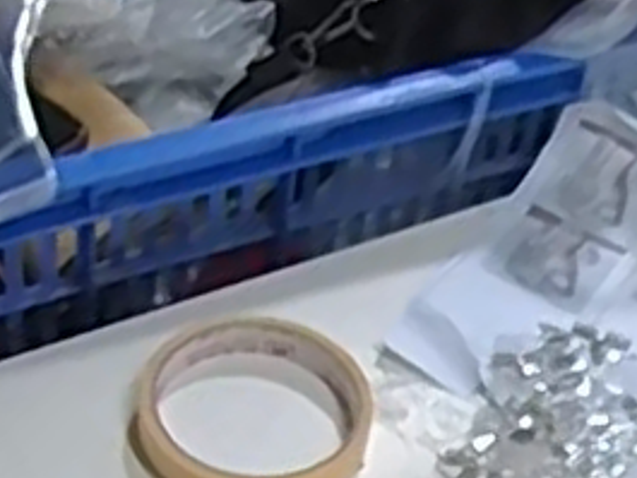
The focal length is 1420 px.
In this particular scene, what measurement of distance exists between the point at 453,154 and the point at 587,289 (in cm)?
9.4

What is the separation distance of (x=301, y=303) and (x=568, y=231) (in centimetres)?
13.7

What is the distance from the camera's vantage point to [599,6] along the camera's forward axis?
2.143ft

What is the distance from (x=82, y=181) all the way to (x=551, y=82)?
0.23 metres

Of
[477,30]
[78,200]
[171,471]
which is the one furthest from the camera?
[477,30]

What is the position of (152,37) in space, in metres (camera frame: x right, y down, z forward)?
(-0.079, -0.096, 0.676)

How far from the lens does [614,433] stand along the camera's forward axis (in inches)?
21.28

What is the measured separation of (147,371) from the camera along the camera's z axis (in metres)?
0.56

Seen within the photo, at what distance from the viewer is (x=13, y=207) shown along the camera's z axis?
548mm

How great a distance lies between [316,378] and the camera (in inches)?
22.44

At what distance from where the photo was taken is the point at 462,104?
25.36 inches

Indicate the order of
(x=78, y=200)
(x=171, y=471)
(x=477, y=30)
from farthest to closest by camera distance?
(x=477, y=30) → (x=78, y=200) → (x=171, y=471)

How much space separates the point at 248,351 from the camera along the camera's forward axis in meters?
0.57

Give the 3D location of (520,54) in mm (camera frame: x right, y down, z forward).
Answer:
(93, -85, 649)

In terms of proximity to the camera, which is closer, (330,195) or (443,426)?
(443,426)

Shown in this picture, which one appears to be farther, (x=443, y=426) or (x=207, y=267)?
(x=207, y=267)

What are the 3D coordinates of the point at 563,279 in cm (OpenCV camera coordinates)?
(10.9, 1.8, 63.3)

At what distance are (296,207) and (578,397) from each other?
7.18 inches

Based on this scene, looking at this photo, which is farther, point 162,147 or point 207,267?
point 207,267

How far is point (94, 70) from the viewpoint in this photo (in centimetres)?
67.6

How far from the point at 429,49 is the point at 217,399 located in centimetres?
19.4

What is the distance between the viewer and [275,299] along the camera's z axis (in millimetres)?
614

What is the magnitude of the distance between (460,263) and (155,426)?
169 mm
